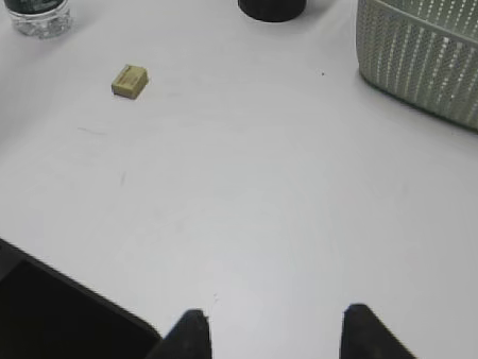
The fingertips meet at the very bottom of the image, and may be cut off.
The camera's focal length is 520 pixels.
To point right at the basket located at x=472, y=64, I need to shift 16.5 centimetres right and 2.3 centimetres up.
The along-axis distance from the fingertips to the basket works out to 34.5 centimetres.
